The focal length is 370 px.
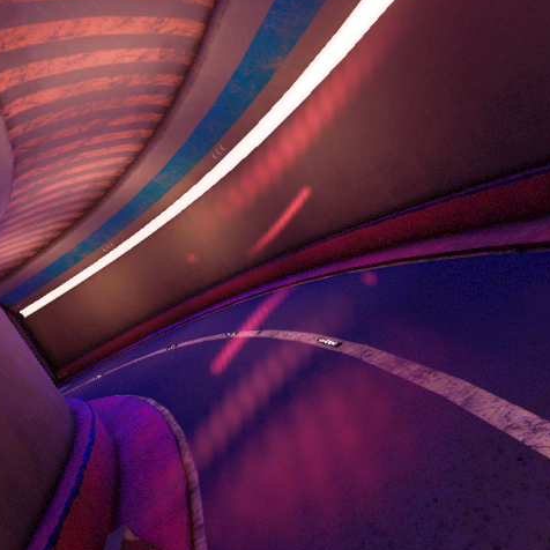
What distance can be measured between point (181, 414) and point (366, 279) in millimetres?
8257

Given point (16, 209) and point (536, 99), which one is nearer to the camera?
point (536, 99)

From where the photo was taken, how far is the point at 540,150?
10157mm

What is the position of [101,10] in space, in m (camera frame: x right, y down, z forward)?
(-5.42, -8.21, 11.21)

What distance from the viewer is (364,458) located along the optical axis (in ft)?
19.3

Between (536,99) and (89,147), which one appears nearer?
(536,99)

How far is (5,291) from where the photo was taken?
34.9 metres

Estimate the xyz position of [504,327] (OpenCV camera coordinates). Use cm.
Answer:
(429, 98, 704)

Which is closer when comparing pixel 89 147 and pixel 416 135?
pixel 416 135

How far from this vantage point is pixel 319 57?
49.2 ft

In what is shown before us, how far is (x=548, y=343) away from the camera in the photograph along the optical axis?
604 centimetres

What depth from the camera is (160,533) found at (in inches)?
263

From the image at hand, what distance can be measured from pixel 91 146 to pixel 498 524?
22.1 metres

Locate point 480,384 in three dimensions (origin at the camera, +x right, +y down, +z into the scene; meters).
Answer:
(3.28, 1.74, 6.03)

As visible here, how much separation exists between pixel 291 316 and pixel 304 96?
33.3 feet

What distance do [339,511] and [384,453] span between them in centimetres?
109

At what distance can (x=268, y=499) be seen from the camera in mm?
6189

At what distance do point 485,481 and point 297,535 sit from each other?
102 inches

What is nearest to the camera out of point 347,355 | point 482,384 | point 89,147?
point 482,384

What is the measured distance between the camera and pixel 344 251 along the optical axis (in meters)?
19.1

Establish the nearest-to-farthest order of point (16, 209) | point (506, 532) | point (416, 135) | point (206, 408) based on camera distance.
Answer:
point (506, 532) → point (206, 408) → point (416, 135) → point (16, 209)

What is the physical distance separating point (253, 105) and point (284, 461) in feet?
54.5

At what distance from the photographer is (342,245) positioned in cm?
1900
